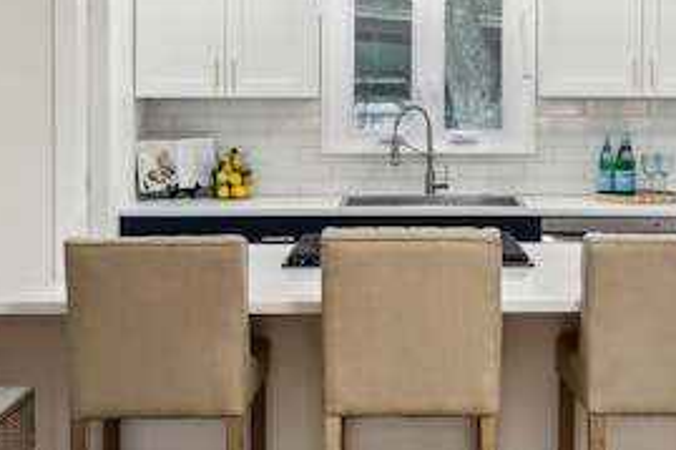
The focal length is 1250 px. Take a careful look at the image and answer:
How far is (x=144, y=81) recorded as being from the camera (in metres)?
5.39

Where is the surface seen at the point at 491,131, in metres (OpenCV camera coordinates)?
(0.68, -0.41, 5.53)

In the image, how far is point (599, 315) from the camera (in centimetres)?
295

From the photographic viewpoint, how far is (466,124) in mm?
5534

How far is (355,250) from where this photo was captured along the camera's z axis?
9.64 feet

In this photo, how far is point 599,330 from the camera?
296cm

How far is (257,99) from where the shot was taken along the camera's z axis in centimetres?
554

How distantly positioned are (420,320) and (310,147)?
2.78 metres

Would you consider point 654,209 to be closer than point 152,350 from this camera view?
No

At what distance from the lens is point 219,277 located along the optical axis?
300 cm

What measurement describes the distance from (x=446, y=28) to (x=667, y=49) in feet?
3.17

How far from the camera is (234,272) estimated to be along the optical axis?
3.00 meters

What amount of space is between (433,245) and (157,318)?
677 mm

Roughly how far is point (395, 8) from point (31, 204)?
7.43ft

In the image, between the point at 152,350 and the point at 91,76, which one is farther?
the point at 91,76

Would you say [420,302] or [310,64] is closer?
[420,302]

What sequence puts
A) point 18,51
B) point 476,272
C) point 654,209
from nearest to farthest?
1. point 476,272
2. point 18,51
3. point 654,209

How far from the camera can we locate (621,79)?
17.4 ft

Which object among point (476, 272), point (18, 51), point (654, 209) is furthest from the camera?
point (654, 209)

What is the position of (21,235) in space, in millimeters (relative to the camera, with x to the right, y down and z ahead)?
(-921, 25, 3733)

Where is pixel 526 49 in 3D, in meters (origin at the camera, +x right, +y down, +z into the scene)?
(0.83, -0.77, 5.42)

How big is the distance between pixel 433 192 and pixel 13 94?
88.0 inches

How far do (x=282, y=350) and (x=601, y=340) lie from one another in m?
0.98
